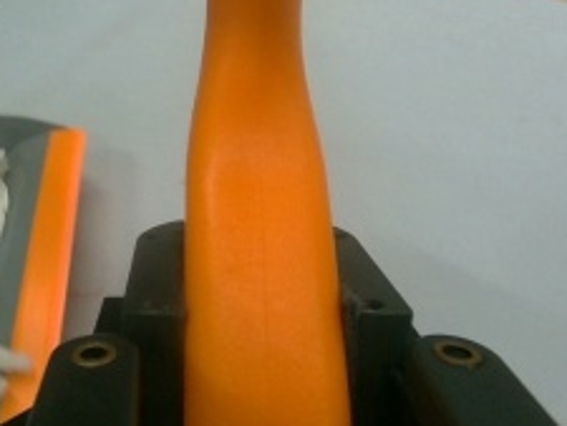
Of pixel (535, 323) and pixel (160, 366), the one in front from the camera's view is pixel (160, 366).
The camera depth at pixel (288, 291) is 8 centimetres.
From the lens, pixel (18, 6) is about 40 centimetres away.
The estimated depth of pixel (457, 301) from the camera is 22 centimetres.
The distance from pixel (288, 291) to pixel (535, 323) is 16 centimetres.
Measured from the camera, pixel (306, 218) is 9 centimetres away.
The estimated distance from pixel (419, 34) to pixel (160, 366) is 29 centimetres.
